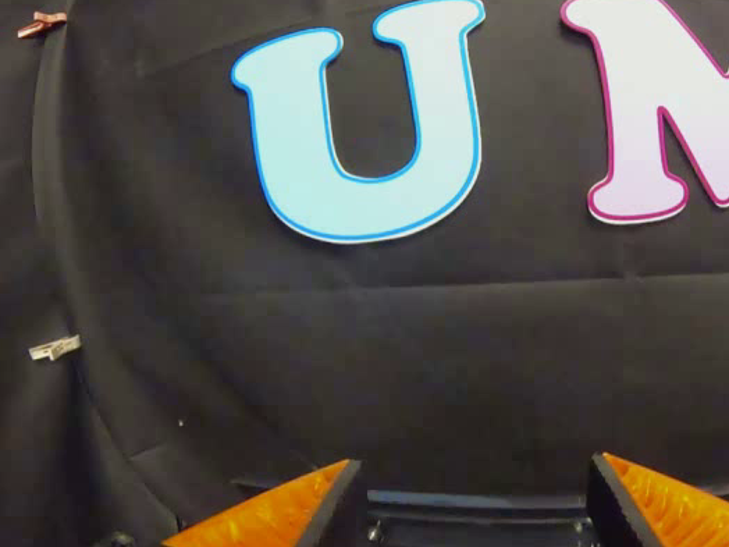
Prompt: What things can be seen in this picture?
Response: Black cloth, two large letters, two clips, orange gripper fingers

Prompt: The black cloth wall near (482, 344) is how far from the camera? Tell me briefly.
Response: Depth: 0.521 m.

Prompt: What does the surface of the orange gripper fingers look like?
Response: They look shiny and translucent, with a ridged pattern.

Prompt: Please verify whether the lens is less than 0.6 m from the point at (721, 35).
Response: yep

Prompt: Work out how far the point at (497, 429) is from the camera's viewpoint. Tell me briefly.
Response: The camera is 0.540 m from the point at (497, 429).

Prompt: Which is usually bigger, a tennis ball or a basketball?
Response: A basketball

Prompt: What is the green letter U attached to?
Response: The U is light blue, not green; it's on black cloth.

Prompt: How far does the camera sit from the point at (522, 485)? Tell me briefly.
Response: Looks like 0.549 m.

